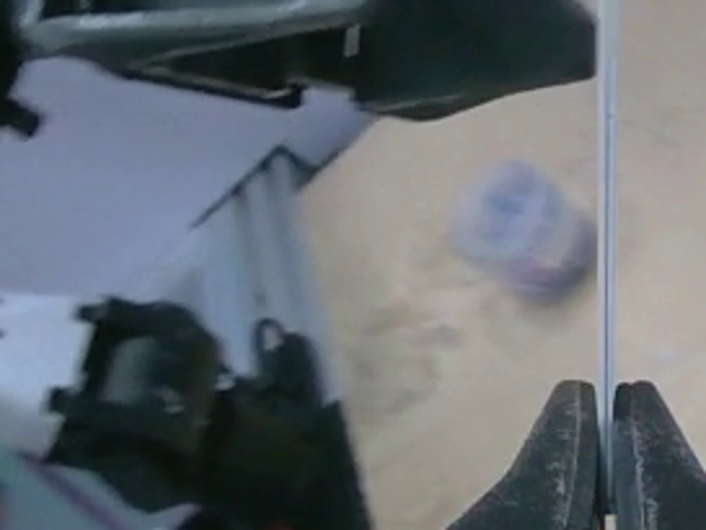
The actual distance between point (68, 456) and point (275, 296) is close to 234 mm.
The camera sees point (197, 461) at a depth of 583 mm.
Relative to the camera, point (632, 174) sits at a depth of 583 mm.
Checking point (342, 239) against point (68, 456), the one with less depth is point (68, 456).
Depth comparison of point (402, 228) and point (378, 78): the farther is point (402, 228).
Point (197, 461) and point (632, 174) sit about 264 mm from each other.
